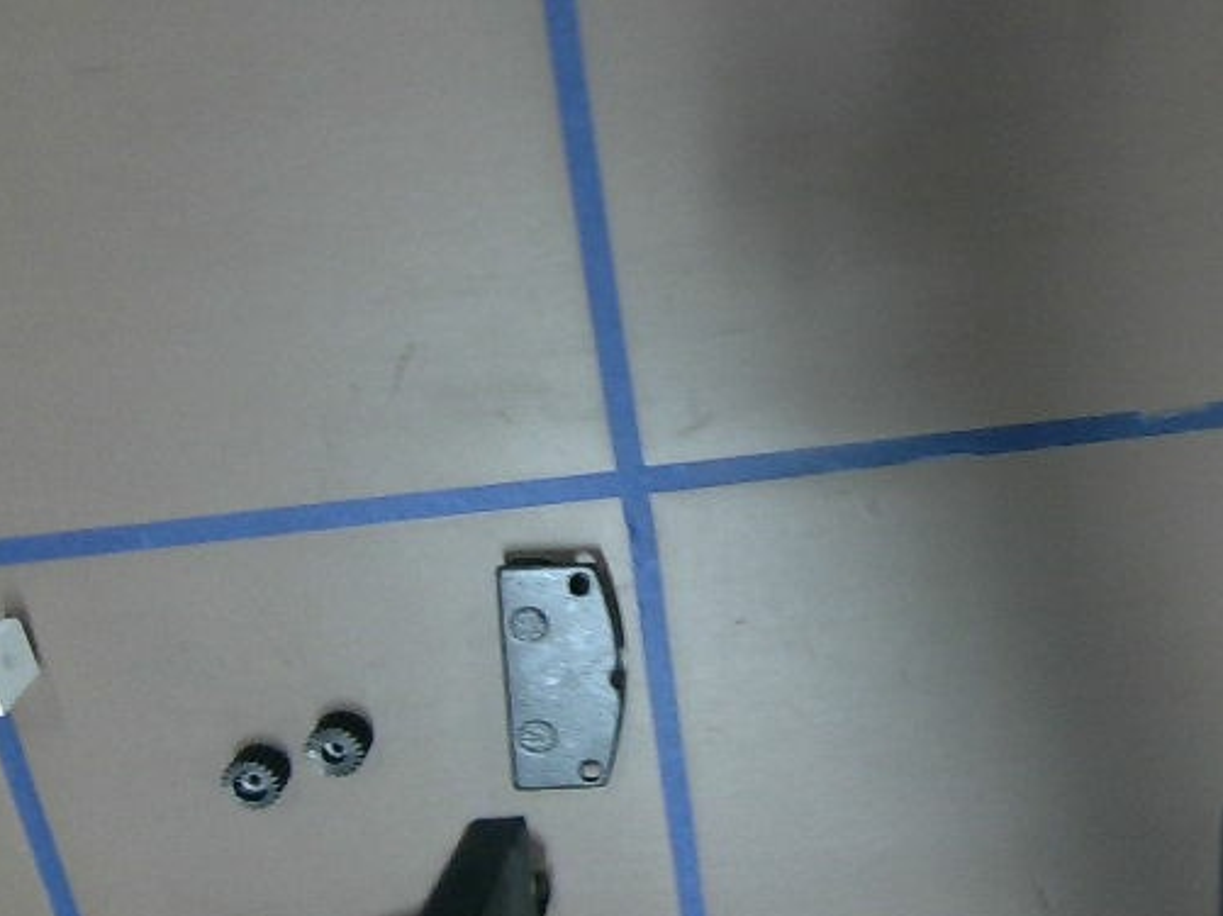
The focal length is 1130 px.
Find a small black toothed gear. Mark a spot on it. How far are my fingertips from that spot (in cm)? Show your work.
Where the fingertips would meet: at (868, 836), depth ≈ 16.0 cm
Small black toothed gear: at (257, 773), depth ≈ 41.2 cm
Forward = object depth - fingertip depth = 41.2 - 16.0 = 25.2 cm
Right of the fingertips ≈ -20.4 cm
Down from the fingertips ≈ 6.7 cm
Total distance = sqrt(forward^2 + right^2 + down^2) = sqrt(25.2^2 + (-20.4)^2 + 6.7^2) = 33.1 cm
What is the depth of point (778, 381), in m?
0.385
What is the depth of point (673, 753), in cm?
42.5
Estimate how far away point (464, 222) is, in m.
0.366
